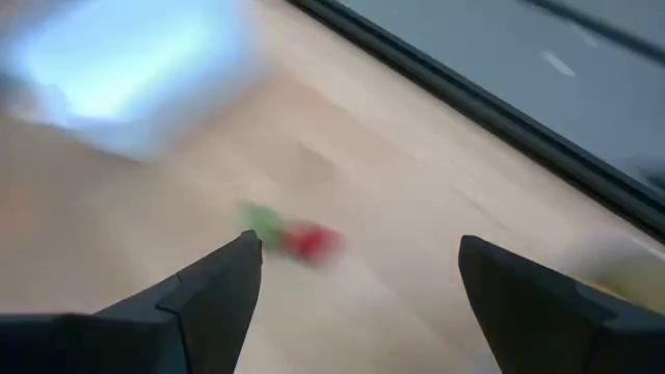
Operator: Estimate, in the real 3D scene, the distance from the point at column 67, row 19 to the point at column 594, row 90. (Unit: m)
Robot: ~0.484 meters
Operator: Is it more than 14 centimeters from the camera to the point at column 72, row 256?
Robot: yes
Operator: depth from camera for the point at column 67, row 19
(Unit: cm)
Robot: ~31.8 centimeters
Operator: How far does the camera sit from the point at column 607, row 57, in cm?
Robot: ~29.9 centimeters
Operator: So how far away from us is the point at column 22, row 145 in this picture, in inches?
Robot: ~14.5 inches
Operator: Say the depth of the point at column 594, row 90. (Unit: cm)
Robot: ~28.6 centimeters
